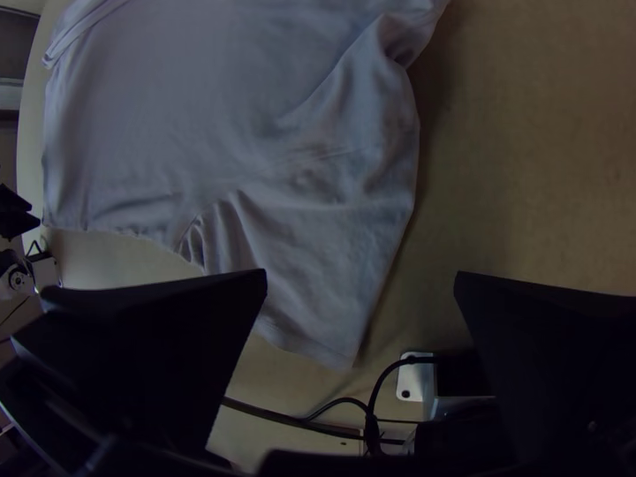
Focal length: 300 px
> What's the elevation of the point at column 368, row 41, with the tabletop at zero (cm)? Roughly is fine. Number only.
3
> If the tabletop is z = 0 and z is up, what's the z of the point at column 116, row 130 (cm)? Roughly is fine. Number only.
0
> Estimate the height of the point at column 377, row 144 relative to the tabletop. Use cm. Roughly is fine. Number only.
2
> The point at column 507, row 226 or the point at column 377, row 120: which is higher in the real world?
point at column 377, row 120
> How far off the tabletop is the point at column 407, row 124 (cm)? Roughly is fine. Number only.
2
